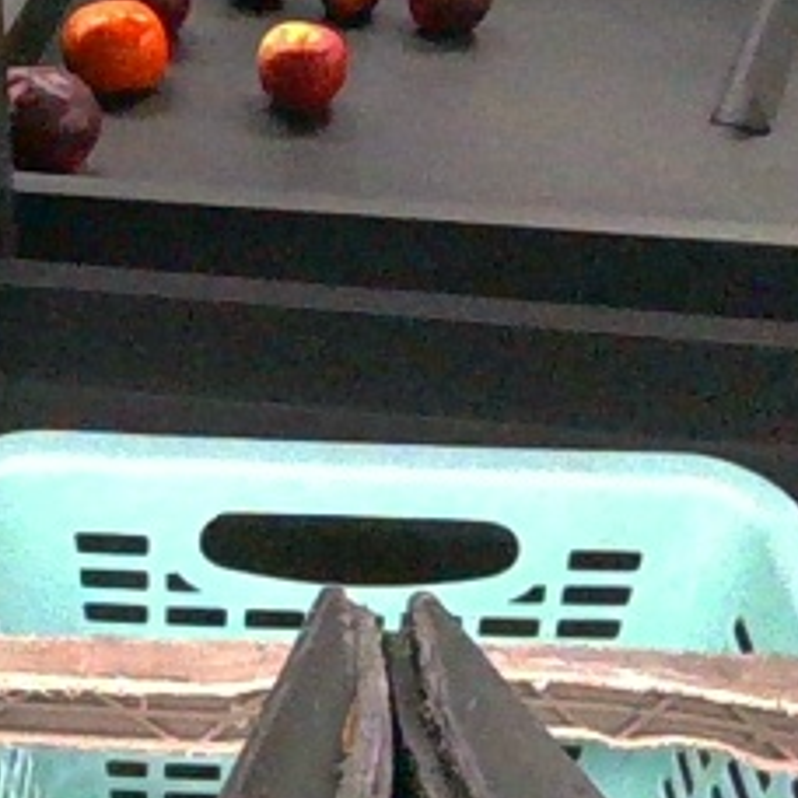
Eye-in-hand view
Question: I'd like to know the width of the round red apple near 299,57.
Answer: 7.3 cm

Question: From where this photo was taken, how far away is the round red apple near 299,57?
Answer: 115.8 cm

